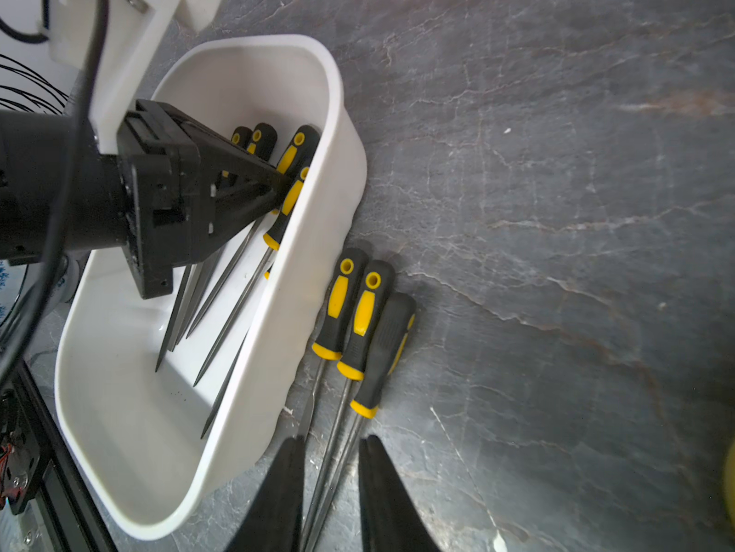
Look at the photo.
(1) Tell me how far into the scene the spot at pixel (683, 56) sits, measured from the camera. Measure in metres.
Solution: 0.149 m.
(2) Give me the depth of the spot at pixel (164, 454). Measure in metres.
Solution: 0.183 m.
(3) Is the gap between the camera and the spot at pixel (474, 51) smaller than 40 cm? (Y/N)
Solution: Y.
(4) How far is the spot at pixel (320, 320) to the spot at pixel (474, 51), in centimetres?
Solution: 17.2 cm.
